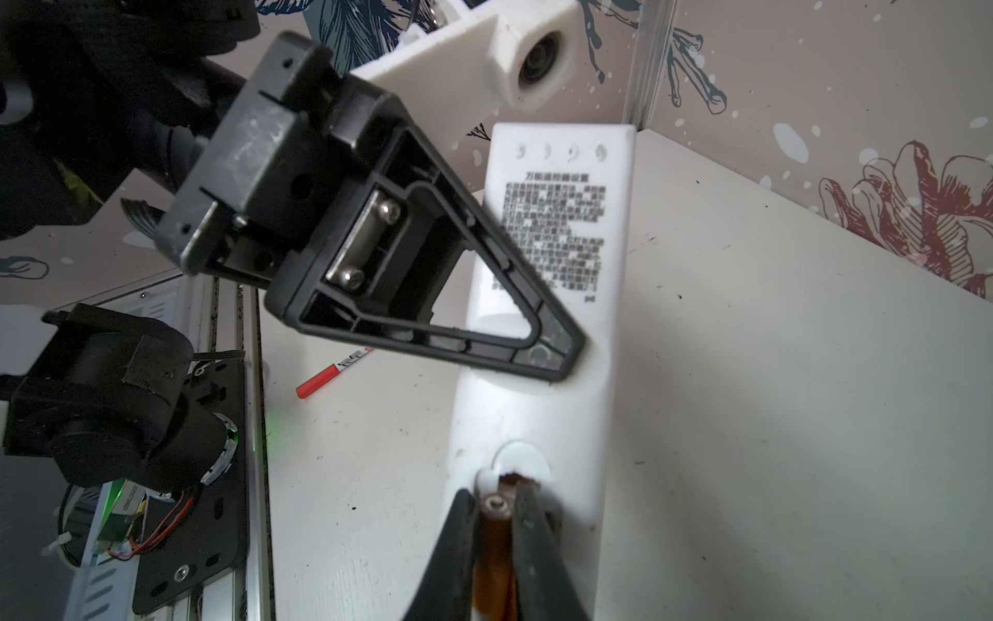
Cutting the photo along a vertical line between the red-capped marker at pixel x=332, y=374 and the white remote control at pixel x=564, y=225, which half, right or left, would the white remote control at pixel x=564, y=225 end up in?
=> Right.
Starting at the middle of the photo, does the path to the red-capped marker at pixel x=332, y=374 head away from or towards the right border?
=> Away from.
With equal real widths, which would appear narrower in the image: the red-capped marker at pixel x=332, y=374 or the orange battery at pixel x=497, y=542?
=> The red-capped marker.
If a depth image from this camera shows near things brighter, would the white remote control at pixel x=564, y=225 appear brighter than the red-capped marker at pixel x=332, y=374?
=> Yes.
